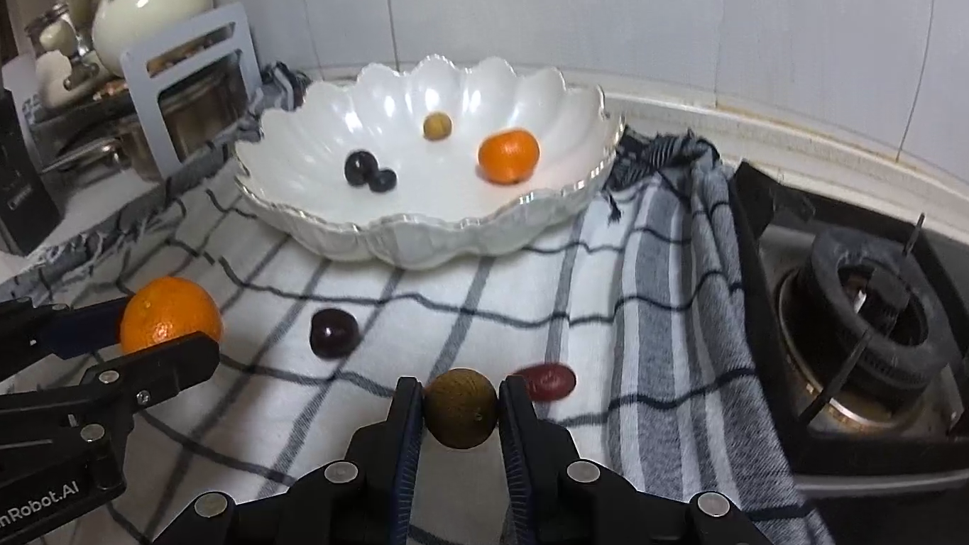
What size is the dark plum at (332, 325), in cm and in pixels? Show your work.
Physical span: about 2.7 cm
Edge pixels: (329, 308), (338, 359)
Span in pixels = sqrt((338 - 329)^2 + (359 - 308)^2) = 52 px
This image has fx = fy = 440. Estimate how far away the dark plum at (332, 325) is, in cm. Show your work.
Distance from the camera = focal length * physical span / span in pixels = 440 * 2.7 / 52 = 22.8 cm
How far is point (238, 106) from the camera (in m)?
0.48
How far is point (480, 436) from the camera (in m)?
0.12
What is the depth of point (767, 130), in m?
0.34
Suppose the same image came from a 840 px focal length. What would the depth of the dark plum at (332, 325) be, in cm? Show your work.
Distance from the camera = focal length * physical span / span in pixels = 840 * 2.7 / 52 = 43.6 cm
